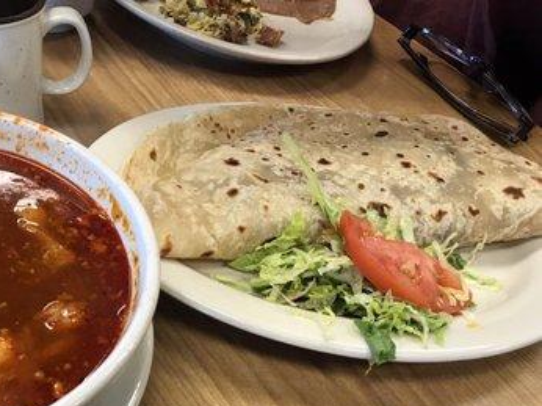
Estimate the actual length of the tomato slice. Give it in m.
approximately 0.079 m
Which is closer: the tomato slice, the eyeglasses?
the tomato slice
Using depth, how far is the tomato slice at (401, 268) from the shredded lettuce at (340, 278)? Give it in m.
approximately 0.032 m
